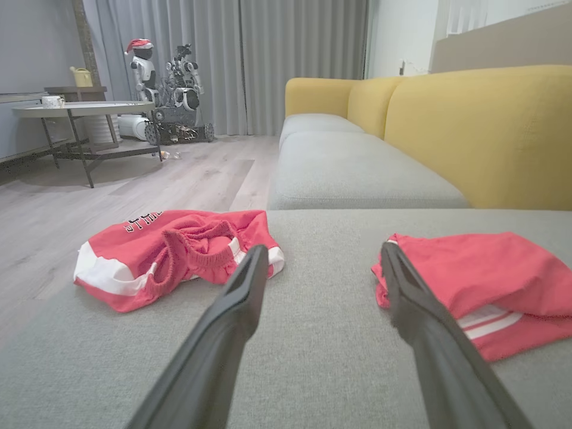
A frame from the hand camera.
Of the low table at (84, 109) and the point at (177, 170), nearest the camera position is the low table at (84, 109).
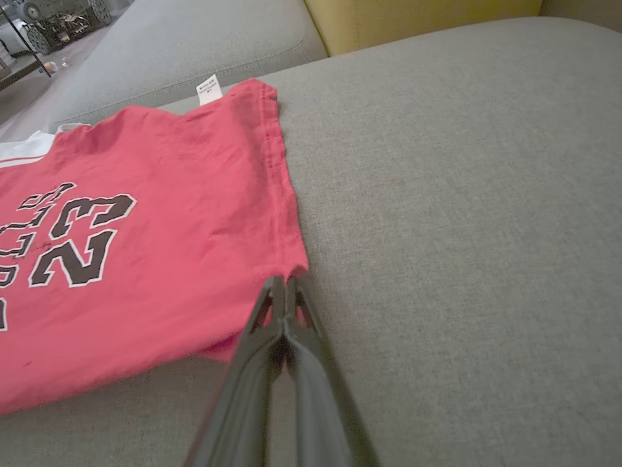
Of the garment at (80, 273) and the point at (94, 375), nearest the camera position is the point at (94, 375).
